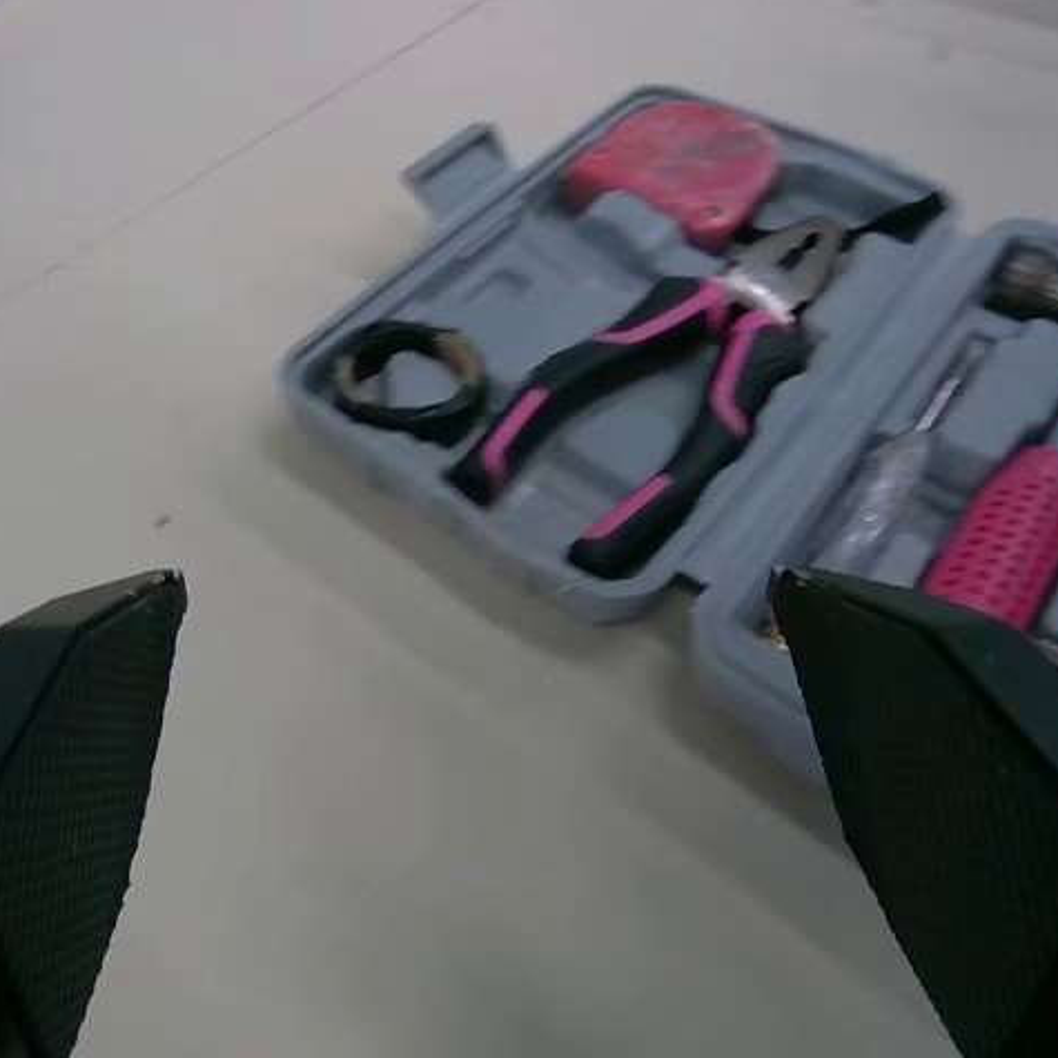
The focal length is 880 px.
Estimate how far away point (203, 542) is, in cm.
22.7
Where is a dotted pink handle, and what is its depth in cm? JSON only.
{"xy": [1001, 562], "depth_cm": 19.2}
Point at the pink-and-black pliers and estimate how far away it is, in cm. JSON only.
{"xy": [749, 306], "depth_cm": 24.9}
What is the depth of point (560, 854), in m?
0.176
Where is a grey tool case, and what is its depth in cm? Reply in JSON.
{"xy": [526, 272], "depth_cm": 27.2}
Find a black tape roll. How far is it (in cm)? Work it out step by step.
Pixel: (442, 422)
Edge pixels: (337, 365), (486, 395)
Apparent size = sqrt((486 - 337)^2 + (395 - 365)^2) = 152 px
Actual size ≈ 4.2 cm
Distance = focal length * actual size / apparent size = 880 * 4.2 / 152 = 24.3 cm
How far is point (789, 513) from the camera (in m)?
0.203
